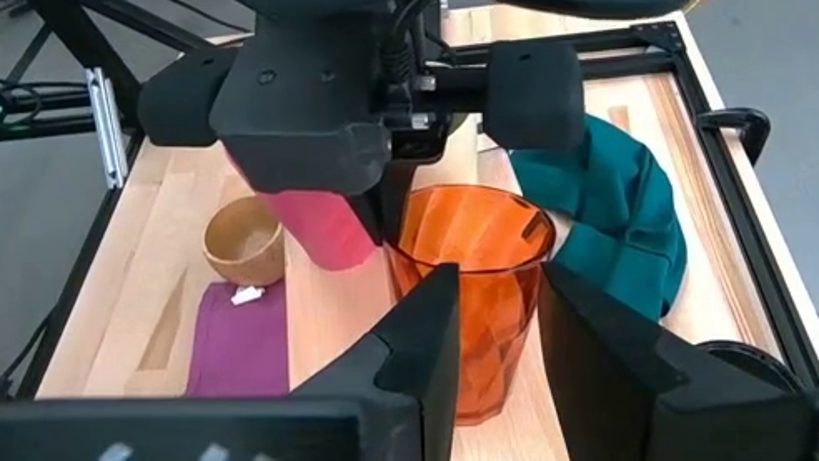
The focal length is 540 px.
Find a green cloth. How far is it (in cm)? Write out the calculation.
Location: (600, 183)
Endpoints: (563, 246), (671, 193)
Size in pixels = sqrt((671 - 563)**2 + (246 - 193)**2) = 120 px
Actual size ~ 12.8 cm
Distance = focal length * actual size / size in pixels = 540 * 12.8 / 120 = 57.6 cm
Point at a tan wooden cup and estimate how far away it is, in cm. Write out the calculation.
Location: (245, 232)
Endpoints: (243, 198), (243, 283)
Size in pixels = 283 - 198 = 85 px
Actual size ~ 9.3 cm
Distance = focal length * actual size / size in pixels = 540 * 9.3 / 85 = 59.1 cm
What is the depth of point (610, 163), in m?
0.573
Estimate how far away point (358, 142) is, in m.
0.163
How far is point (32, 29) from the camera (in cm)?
275.6
